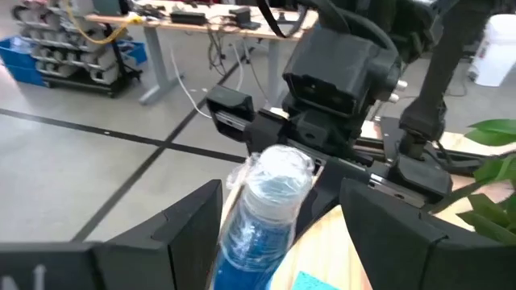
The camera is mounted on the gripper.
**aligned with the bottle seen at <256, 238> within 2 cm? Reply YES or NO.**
NO

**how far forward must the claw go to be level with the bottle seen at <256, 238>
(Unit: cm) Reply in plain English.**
1.4 cm along the approach axis.

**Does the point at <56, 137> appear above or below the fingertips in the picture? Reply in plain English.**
In the picture, the point at <56, 137> is above the fingertips.

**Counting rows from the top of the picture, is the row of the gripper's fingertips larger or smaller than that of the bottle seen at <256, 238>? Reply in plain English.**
The row number is smaller for the gripper's fingertips.

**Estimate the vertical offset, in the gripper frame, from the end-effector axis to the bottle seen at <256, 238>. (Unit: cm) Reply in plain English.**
It's 3.5 cm down in the gripper's frame.

